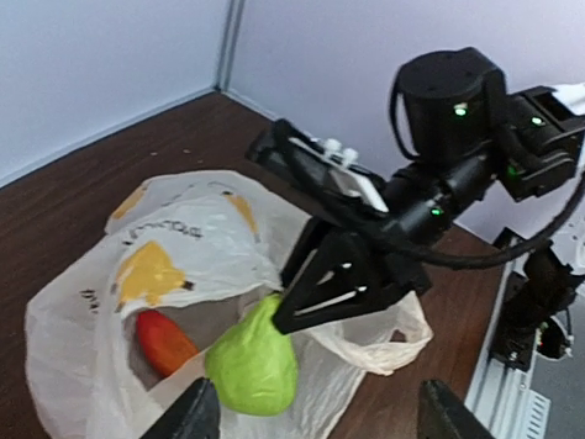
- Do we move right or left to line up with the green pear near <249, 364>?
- Left
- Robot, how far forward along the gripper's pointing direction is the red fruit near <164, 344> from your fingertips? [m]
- Roughly 0.209 m
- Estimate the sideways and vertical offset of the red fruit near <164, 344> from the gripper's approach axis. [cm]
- Left: 15.0 cm / down: 20.9 cm
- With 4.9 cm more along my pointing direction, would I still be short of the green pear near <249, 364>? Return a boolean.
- True
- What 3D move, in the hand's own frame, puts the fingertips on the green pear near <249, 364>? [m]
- Left: 0.044 m / down: 0.121 m / forward: 0.116 m
